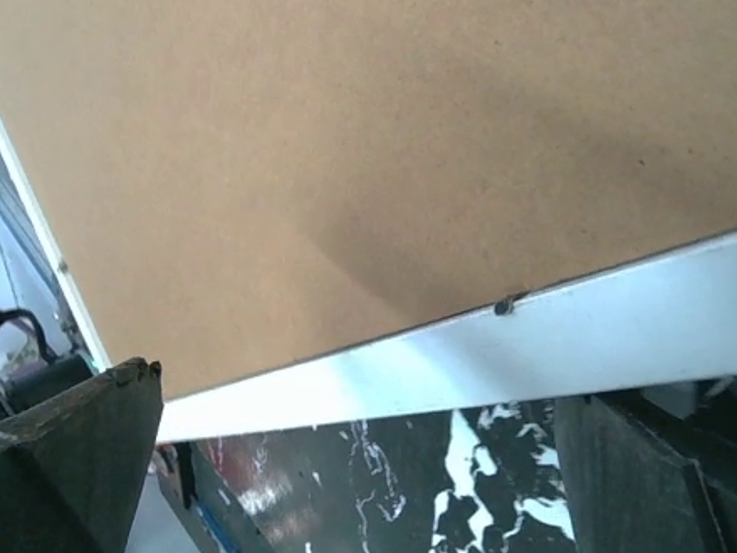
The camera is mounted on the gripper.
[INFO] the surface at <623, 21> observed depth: 0.10 meters
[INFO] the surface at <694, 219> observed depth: 0.10 meters
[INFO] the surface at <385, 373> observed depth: 0.18 meters
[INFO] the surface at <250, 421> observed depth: 0.28 meters
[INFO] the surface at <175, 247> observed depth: 0.27 meters
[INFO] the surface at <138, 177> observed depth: 0.27 meters
